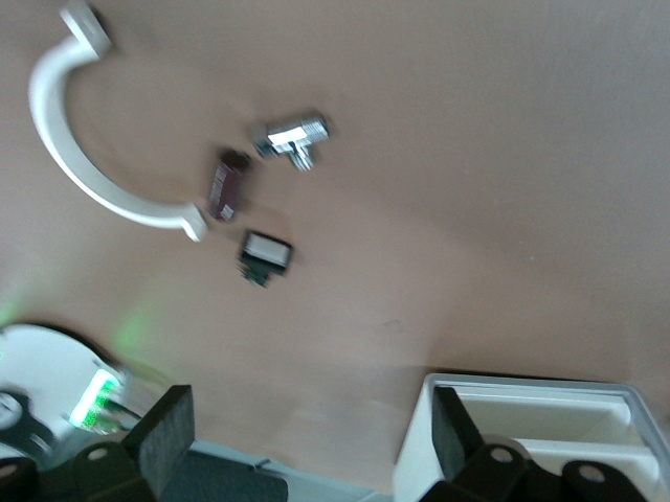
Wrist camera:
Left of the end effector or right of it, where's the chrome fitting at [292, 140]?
Left.
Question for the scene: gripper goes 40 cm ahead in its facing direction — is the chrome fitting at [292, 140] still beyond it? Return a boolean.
False
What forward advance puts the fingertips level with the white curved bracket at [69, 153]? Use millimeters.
About 202 mm.
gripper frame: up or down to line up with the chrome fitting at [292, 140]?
Up.
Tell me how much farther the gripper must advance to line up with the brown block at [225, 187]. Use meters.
About 0.196 m.
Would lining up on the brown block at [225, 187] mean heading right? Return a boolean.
False
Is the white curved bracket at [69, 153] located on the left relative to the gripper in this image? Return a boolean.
True
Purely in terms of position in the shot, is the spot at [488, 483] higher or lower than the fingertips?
Lower.
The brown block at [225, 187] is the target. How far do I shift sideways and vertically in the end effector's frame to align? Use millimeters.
Left by 88 mm; up by 104 mm.
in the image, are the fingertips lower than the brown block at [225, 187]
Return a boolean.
True.
